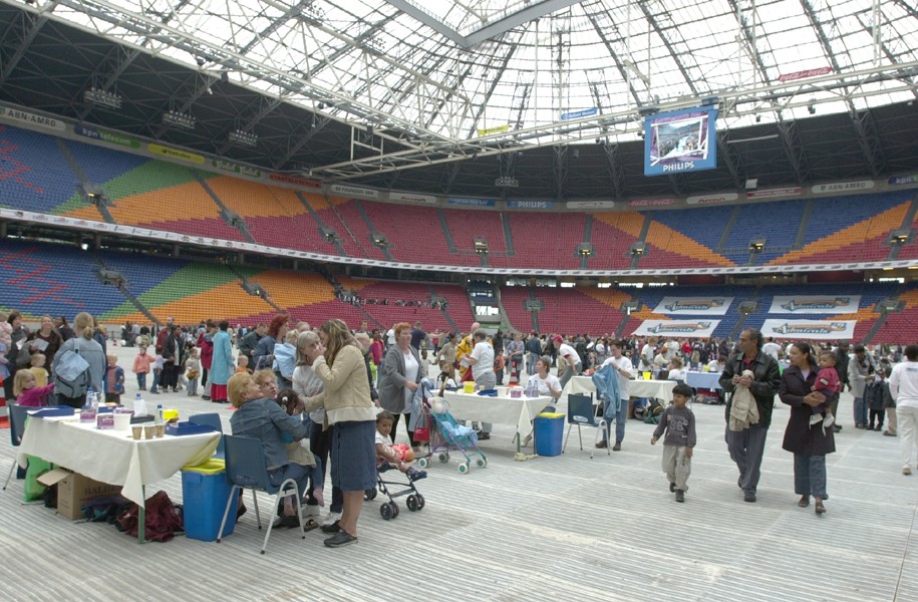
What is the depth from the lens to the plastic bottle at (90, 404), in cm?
612.9
